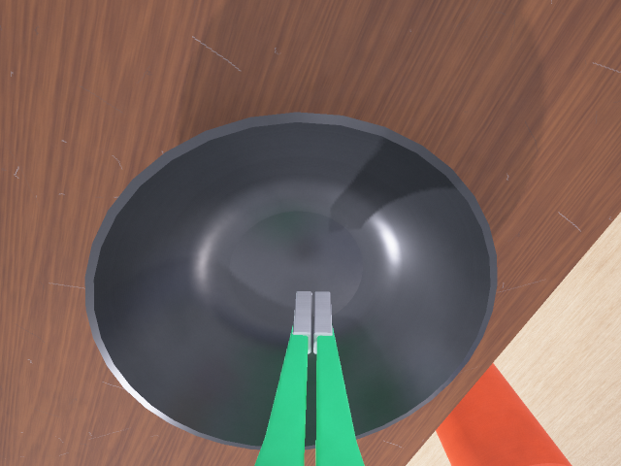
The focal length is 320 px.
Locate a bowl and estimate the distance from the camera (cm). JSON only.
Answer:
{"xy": [276, 234], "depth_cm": 16.2}

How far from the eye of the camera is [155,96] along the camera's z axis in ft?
0.44

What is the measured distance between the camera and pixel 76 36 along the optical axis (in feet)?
0.41

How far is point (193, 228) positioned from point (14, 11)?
0.10 metres

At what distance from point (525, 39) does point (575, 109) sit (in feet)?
0.14

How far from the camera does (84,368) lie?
0.19 meters

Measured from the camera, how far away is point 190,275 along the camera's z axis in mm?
160

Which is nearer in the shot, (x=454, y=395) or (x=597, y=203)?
(x=597, y=203)

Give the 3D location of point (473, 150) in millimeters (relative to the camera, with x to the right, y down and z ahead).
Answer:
(79, -40, 157)

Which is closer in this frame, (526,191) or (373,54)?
(373,54)

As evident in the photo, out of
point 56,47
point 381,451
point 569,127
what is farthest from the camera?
point 381,451

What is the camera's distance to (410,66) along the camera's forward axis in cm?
13.9

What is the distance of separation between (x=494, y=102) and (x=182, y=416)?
0.21 meters

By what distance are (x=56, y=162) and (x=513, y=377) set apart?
5.345 feet

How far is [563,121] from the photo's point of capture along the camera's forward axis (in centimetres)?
15.5

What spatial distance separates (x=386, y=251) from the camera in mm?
169

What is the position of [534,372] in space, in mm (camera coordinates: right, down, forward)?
(911, 567, 1319)

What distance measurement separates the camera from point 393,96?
0.14 m
